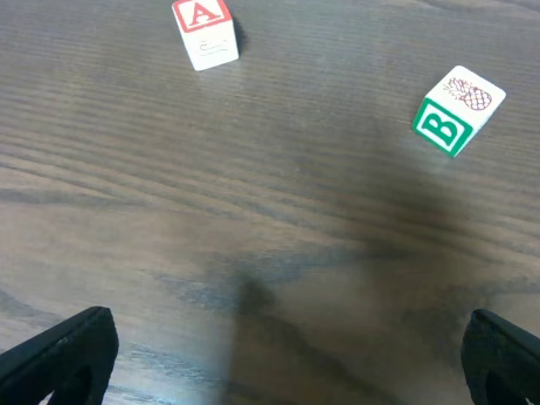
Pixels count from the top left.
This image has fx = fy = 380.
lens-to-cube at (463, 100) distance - 19cm
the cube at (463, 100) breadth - 3cm
